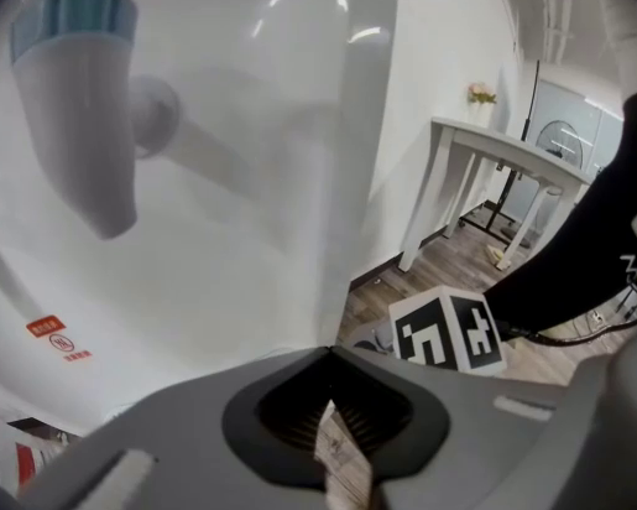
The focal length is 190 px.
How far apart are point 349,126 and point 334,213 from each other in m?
0.040

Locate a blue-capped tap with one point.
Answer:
(85,130)

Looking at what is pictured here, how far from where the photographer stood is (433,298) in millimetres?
114

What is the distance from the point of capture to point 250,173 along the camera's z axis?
0.240 ft

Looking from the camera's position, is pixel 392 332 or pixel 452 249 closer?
pixel 392 332

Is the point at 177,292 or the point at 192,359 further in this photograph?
the point at 192,359

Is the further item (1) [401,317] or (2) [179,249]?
(1) [401,317]

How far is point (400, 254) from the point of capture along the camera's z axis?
3.128ft

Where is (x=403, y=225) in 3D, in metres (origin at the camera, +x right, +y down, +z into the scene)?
(0.400, -0.138, 0.821)

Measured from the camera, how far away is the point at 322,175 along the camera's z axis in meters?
0.078

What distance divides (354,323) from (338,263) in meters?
0.656

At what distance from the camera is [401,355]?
0.405 ft

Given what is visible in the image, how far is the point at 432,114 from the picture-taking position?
20.85 inches

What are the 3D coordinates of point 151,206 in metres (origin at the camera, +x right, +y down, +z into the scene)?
(-0.070, -0.021, 0.062)

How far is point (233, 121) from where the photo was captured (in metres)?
0.058

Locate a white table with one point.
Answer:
(505, 155)

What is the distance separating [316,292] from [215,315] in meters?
0.068

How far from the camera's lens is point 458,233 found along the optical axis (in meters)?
1.376
